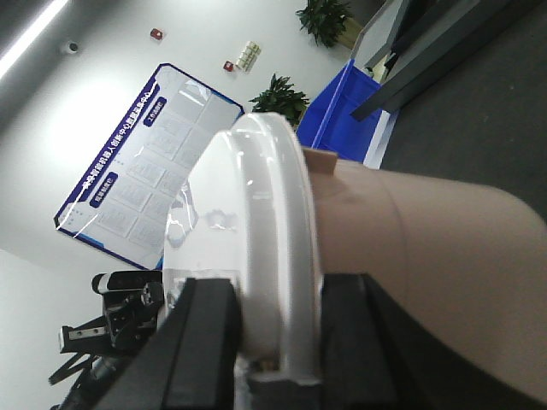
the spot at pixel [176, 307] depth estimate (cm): 9.8
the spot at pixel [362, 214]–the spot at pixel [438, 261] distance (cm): 3.1
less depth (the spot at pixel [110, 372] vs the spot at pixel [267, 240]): spot at pixel [267, 240]
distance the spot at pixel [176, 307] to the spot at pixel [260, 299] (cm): 2.0
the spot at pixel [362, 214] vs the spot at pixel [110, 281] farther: spot at pixel [110, 281]
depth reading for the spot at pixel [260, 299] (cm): 10.4
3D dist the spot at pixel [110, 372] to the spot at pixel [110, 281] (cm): 10.9
